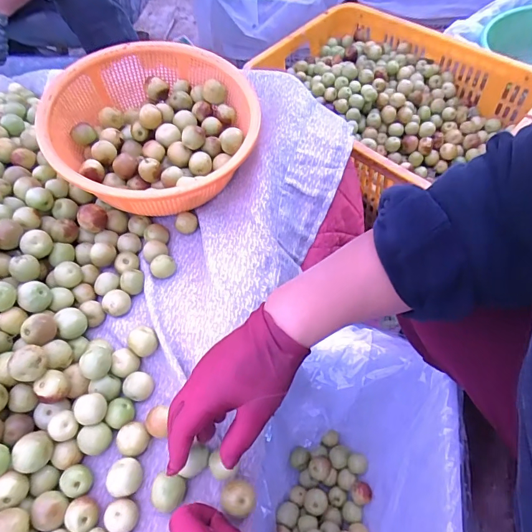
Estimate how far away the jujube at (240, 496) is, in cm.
35.7
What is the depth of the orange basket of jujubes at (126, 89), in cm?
53.1
